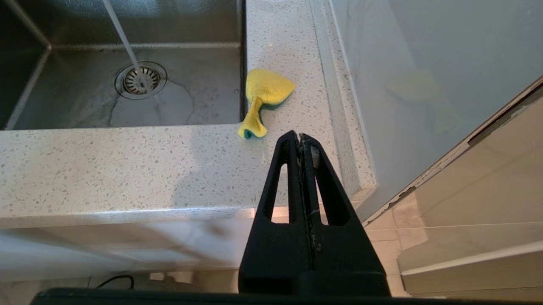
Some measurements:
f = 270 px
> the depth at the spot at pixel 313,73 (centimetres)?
33 cm.
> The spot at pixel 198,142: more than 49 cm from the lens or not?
No.
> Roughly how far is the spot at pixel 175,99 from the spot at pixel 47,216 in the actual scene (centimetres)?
42 cm.
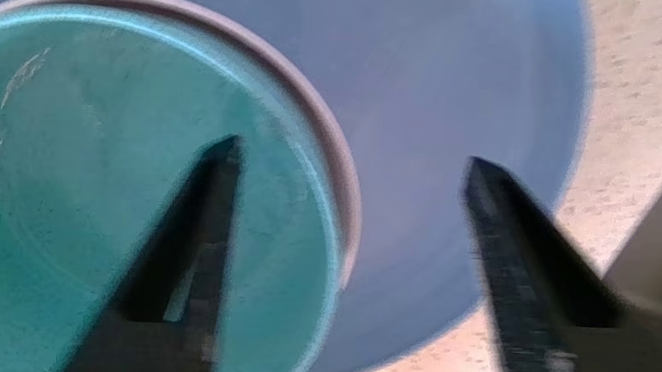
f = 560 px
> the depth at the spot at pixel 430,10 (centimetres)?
18 cm.
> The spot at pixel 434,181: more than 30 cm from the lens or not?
No.
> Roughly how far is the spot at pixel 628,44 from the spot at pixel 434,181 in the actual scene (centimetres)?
8 cm.
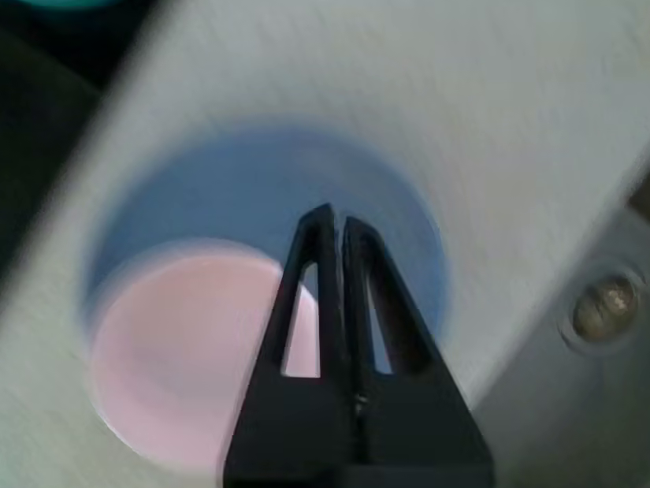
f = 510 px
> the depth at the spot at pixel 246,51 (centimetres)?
26 cm.
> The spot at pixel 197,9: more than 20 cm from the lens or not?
Yes.
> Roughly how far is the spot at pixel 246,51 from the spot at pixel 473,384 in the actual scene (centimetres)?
26 cm.
